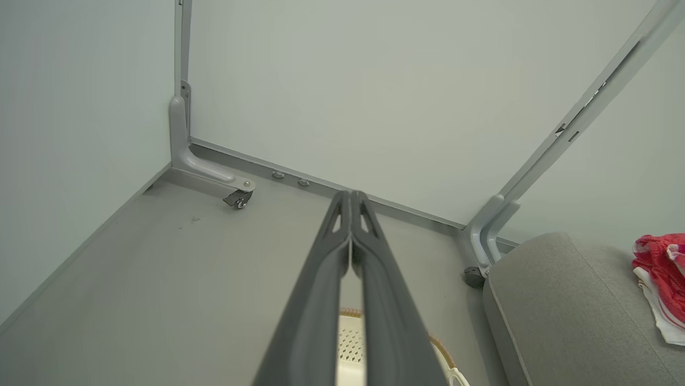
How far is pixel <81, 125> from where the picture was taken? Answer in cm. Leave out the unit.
33.9
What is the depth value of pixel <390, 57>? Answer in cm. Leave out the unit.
58.4
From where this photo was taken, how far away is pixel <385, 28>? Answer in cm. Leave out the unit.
55.2
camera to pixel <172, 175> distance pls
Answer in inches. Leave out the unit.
26.9
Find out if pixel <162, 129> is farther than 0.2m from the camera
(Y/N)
Y.
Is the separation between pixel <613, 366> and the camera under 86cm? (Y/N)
Y.
